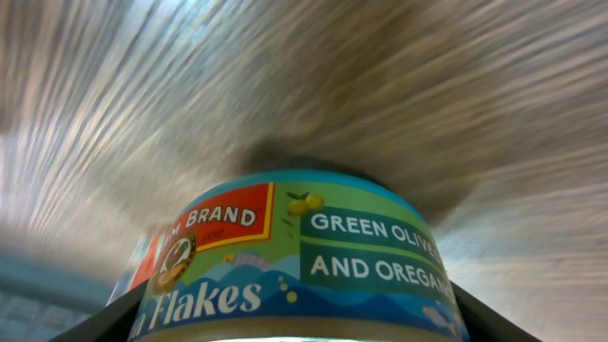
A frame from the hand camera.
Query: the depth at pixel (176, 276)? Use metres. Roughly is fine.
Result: Around 0.06 metres.
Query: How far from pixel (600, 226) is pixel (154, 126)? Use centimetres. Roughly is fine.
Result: That's roughly 11 centimetres.
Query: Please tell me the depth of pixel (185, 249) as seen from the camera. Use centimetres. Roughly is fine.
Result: I'd estimate 7 centimetres.
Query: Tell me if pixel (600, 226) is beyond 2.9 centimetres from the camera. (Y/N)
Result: Y
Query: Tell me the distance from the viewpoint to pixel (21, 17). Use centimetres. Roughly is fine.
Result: Depth: 6 centimetres.
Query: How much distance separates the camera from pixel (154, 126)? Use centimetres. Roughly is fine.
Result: The camera is 8 centimetres from pixel (154, 126).
